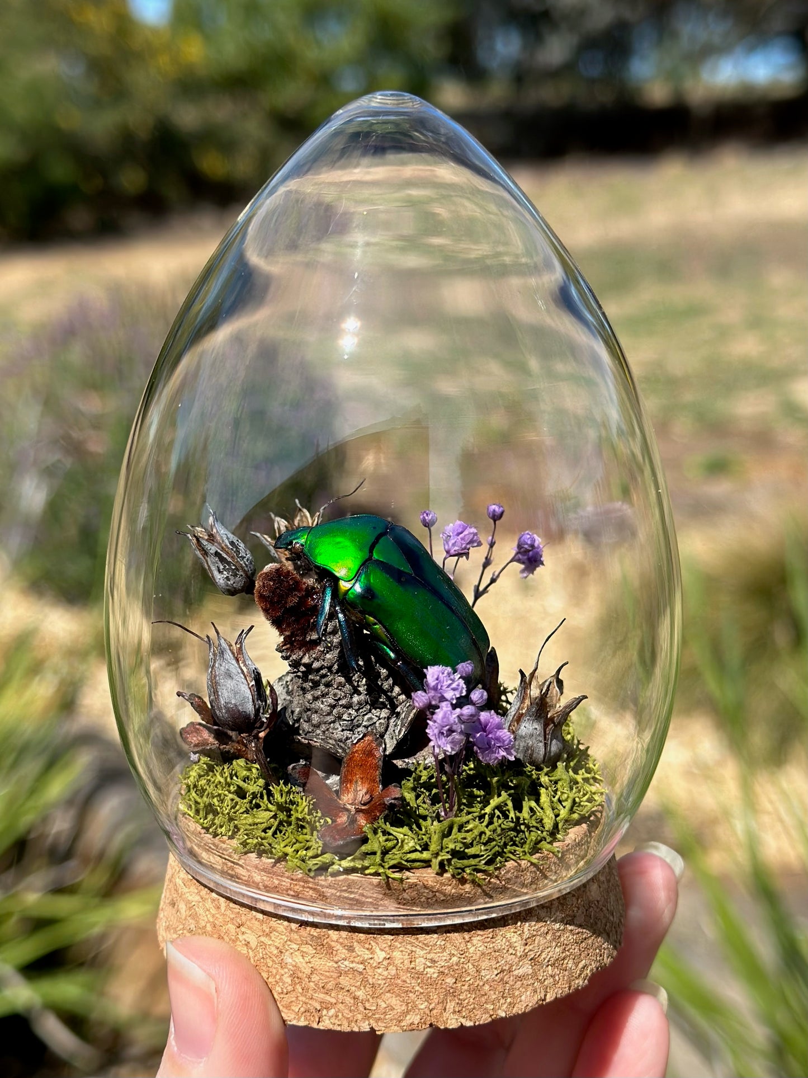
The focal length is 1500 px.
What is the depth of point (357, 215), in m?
0.20
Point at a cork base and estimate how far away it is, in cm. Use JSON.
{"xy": [410, 956], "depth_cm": 19.4}
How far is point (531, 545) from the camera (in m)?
0.21
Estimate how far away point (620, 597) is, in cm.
21.6
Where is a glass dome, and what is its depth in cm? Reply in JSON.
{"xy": [351, 597], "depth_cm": 19.8}
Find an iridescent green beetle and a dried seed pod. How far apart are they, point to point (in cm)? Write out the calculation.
Iridescent green beetle: at (389, 593), depth ≈ 19.7 cm
Dried seed pod: at (223, 556), depth ≈ 20.4 cm
Offset across the image ≈ 2.3 cm
Depth offset = 20.4 - 19.7 = 0.7 cm
Total distance = √(offset across the image² + depth offset²) = √(2.3² + 0.7²) = 2.4 cm
